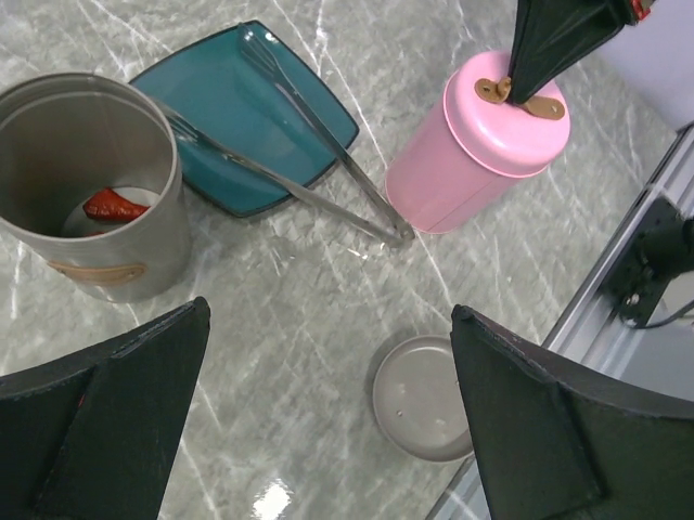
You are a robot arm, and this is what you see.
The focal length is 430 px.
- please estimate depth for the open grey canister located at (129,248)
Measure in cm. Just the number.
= 24.9
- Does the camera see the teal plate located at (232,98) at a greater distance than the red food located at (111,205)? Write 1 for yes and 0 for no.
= 1
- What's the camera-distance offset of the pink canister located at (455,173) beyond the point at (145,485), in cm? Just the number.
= 25.1
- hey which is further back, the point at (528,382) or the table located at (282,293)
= table located at (282,293)
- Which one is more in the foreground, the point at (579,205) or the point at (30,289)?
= point at (30,289)
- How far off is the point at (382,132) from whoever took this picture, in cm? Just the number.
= 48.6
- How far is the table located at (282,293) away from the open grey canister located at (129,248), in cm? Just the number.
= 16.8
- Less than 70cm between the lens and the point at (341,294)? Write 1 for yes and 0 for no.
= 1
